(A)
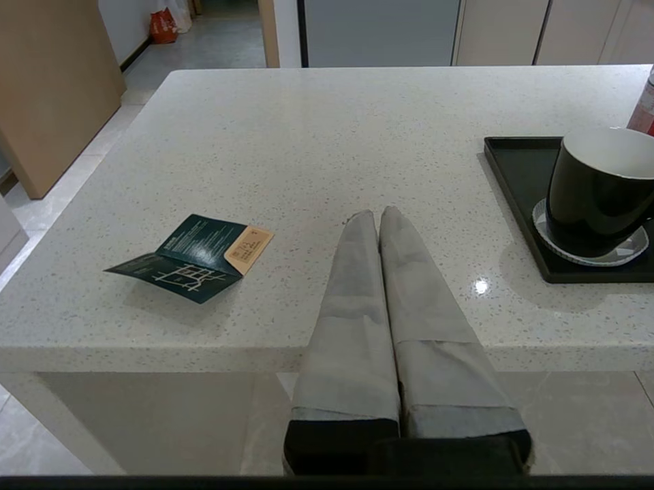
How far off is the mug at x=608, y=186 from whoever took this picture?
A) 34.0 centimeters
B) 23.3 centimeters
A) 34.0 centimeters
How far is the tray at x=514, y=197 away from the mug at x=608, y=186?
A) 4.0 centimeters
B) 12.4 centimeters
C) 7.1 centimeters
B) 12.4 centimeters
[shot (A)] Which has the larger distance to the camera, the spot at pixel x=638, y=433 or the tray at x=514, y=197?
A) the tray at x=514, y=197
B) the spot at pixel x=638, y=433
B) the spot at pixel x=638, y=433
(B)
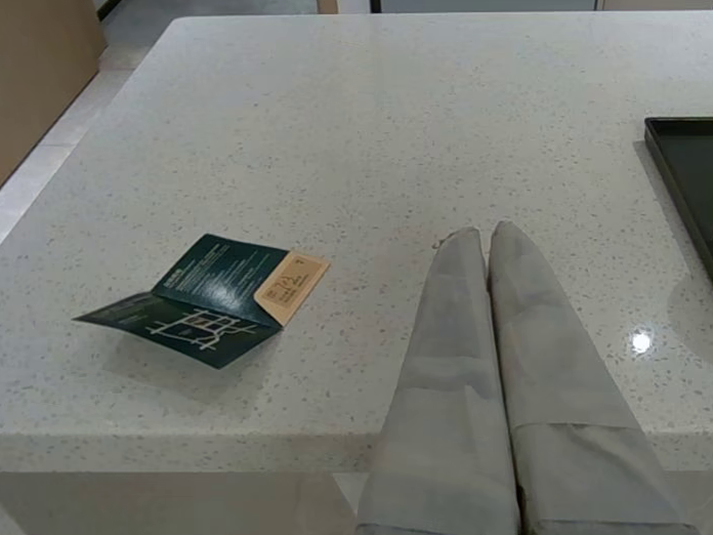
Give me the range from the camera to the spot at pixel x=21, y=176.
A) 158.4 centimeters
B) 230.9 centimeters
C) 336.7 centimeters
B) 230.9 centimeters
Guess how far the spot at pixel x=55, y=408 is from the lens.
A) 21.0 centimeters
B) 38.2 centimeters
B) 38.2 centimeters
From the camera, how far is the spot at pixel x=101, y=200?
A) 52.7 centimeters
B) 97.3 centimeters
A) 52.7 centimeters
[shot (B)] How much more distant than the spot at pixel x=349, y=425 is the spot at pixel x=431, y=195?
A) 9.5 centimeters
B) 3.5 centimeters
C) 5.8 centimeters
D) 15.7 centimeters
D) 15.7 centimeters
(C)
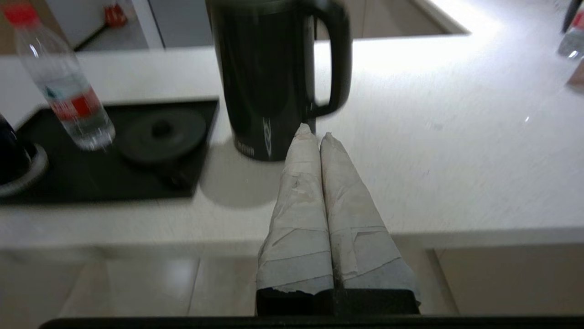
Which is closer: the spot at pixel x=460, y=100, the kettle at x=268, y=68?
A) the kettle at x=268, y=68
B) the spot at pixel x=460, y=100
A) the kettle at x=268, y=68
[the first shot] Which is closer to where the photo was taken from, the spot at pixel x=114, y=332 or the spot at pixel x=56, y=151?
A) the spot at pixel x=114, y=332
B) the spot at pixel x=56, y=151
A) the spot at pixel x=114, y=332
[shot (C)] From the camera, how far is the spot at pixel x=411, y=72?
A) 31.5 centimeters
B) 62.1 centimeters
B) 62.1 centimeters
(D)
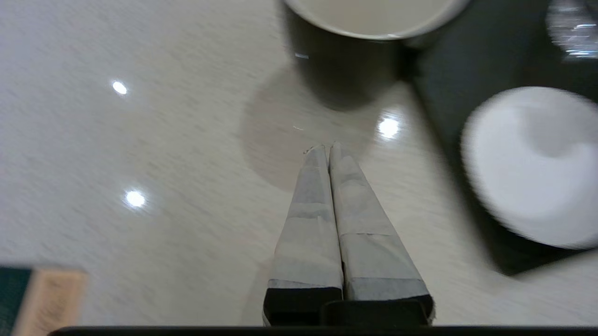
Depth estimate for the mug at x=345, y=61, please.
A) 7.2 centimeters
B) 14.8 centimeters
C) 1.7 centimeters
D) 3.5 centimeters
B) 14.8 centimeters
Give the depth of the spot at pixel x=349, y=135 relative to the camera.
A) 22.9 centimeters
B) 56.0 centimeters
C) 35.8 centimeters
A) 22.9 centimeters
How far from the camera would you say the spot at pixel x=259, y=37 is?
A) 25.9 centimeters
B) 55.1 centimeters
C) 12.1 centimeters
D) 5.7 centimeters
A) 25.9 centimeters
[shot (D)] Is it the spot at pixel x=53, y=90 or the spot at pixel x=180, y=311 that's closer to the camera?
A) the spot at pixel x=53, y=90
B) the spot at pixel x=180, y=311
B) the spot at pixel x=180, y=311
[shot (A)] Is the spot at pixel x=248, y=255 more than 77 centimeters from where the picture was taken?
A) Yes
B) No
B) No
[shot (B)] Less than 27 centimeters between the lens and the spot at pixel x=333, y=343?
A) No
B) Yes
A) No
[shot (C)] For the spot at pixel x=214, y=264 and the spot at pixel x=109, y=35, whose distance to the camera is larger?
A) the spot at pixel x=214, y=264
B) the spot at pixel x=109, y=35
B) the spot at pixel x=109, y=35
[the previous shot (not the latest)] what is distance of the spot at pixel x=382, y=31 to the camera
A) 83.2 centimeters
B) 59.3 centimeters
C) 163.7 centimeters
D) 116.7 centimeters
C) 163.7 centimeters
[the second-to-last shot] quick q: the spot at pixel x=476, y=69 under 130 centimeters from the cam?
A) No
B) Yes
B) Yes
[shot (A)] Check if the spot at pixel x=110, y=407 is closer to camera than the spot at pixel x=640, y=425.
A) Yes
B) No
A) Yes
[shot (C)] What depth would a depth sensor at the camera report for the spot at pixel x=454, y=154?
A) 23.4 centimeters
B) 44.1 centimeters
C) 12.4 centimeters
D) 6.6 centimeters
B) 44.1 centimeters
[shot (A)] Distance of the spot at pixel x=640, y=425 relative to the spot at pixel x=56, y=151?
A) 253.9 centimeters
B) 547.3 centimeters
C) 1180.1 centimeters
A) 253.9 centimeters
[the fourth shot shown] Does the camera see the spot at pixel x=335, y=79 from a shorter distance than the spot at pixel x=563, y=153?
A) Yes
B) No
A) Yes
